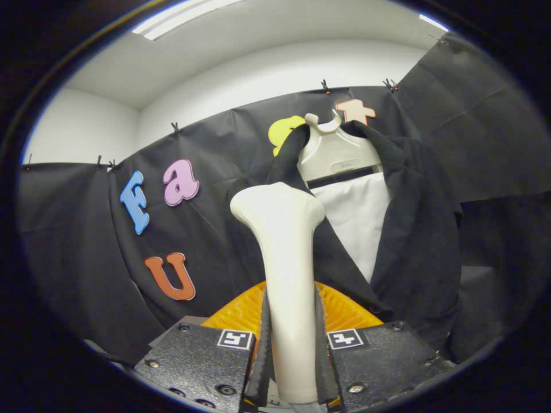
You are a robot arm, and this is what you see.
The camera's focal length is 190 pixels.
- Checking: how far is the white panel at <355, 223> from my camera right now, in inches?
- 9.3 in
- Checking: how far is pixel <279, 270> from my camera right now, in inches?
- 4.6 in
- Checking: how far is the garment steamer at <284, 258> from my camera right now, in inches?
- 4.7 in
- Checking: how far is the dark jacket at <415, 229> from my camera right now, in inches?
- 8.2 in
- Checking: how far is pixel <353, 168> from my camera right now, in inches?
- 10.1 in
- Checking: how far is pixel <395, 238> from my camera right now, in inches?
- 8.1 in
